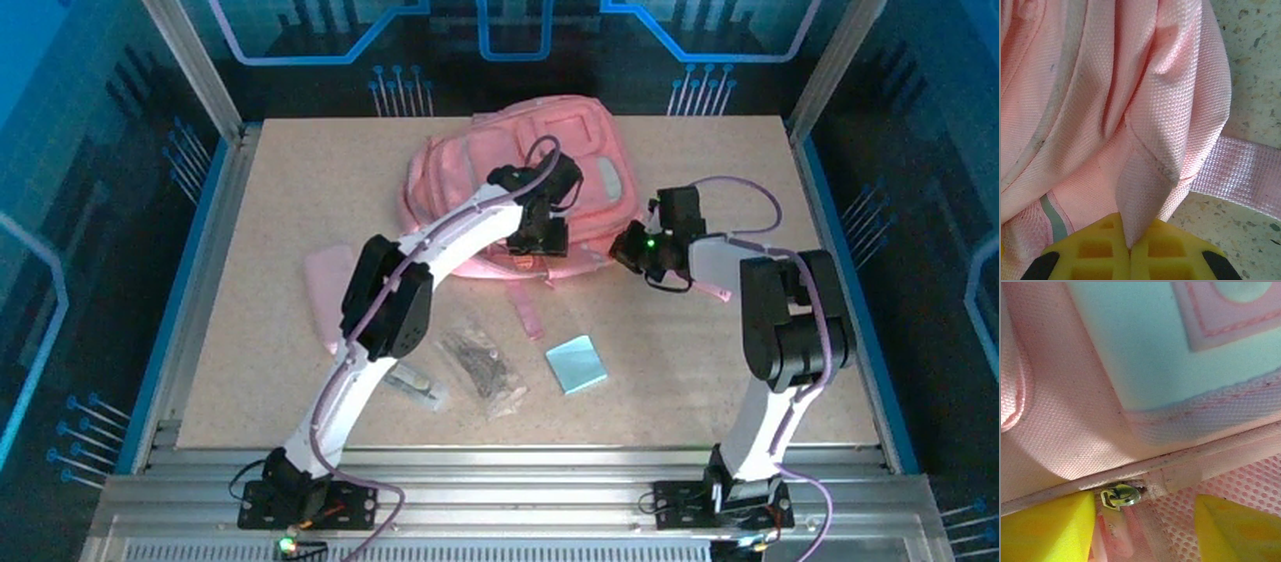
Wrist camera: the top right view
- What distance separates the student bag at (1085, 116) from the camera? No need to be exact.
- around 8 centimetres
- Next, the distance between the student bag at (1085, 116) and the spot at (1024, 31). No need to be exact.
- around 4 centimetres
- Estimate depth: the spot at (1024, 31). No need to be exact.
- around 8 centimetres
